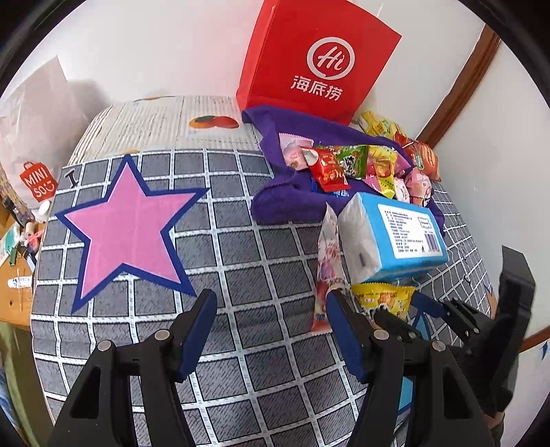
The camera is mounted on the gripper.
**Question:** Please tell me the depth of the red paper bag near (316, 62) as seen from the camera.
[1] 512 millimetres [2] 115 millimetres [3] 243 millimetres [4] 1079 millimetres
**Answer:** 3

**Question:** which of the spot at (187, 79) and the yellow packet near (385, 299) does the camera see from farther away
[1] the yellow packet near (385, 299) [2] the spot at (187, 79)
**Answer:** 2

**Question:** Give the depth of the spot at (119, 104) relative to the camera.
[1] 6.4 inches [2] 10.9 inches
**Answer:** 2

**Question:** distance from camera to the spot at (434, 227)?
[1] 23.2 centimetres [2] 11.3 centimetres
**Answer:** 1

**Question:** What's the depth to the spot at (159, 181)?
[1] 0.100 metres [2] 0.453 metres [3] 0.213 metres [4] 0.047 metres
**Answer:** 3

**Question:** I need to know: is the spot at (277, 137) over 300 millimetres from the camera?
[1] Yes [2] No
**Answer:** 2

